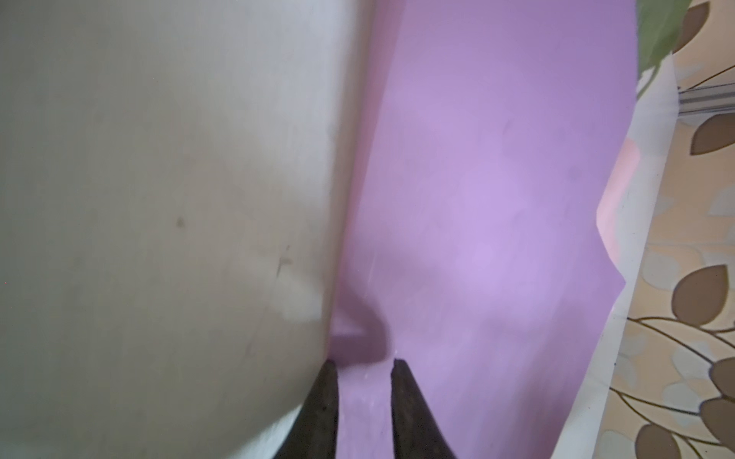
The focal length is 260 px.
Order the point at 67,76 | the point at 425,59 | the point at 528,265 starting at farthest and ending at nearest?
the point at 528,265 > the point at 425,59 > the point at 67,76

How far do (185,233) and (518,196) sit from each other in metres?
0.12

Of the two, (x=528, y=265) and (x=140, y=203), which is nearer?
(x=140, y=203)

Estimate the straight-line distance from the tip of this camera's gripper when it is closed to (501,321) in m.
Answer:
0.08

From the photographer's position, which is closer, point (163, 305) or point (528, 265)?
point (163, 305)

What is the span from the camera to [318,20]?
6.8 cm

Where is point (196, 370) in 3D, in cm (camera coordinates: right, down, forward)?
(-4.7, 3.7, 7.1)

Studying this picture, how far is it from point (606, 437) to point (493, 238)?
73.1cm

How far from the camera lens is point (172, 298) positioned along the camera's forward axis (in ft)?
0.21

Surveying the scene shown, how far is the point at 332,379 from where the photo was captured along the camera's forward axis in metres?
0.08

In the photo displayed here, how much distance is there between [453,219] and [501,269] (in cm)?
4.5

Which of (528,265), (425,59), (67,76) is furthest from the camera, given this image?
(528,265)

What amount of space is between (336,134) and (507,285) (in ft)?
0.34

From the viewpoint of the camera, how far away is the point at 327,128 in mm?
75

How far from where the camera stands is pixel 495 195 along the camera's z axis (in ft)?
0.33

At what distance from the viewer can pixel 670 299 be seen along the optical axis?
0.49 meters

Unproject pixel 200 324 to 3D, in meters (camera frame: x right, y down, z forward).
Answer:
(-0.045, 0.024, 0.070)

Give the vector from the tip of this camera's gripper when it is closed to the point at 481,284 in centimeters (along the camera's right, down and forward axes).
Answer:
(5.1, -2.9, 1.7)

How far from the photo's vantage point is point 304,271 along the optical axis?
0.277 feet

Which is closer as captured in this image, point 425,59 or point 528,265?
point 425,59

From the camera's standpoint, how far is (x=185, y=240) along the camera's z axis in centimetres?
6.4

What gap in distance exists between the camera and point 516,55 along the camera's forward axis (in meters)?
0.09

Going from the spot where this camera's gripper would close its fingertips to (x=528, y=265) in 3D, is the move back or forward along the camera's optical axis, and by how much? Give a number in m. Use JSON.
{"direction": "forward", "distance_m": 0.036}

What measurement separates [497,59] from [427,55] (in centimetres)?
2.8

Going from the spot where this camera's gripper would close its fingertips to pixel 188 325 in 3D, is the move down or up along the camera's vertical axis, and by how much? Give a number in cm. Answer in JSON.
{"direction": "up", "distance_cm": 2.7}

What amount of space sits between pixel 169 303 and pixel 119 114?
0.136 feet

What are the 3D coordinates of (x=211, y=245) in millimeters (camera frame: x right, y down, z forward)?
(-41, 4, 68)
